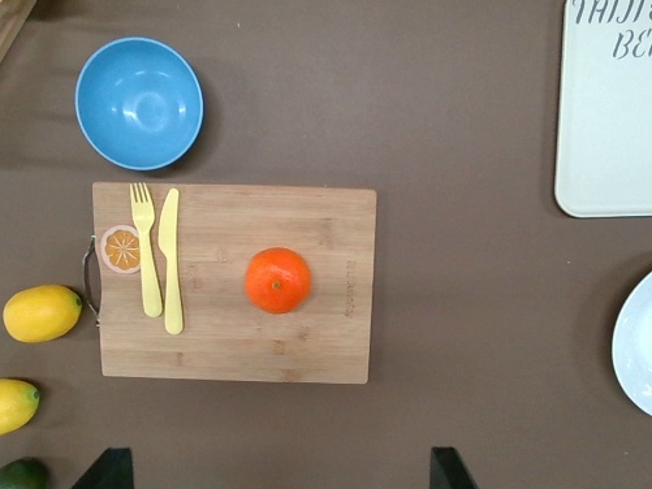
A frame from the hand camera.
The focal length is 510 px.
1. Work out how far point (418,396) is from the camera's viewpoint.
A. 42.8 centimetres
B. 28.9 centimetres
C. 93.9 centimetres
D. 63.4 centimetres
D
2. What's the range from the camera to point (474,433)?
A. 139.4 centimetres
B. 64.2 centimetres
B
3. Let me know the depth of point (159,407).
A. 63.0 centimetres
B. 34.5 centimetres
A
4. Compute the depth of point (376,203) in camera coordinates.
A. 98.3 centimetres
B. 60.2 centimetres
B
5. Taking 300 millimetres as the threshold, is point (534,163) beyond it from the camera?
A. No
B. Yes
B
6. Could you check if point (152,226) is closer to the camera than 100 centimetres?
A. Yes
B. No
A
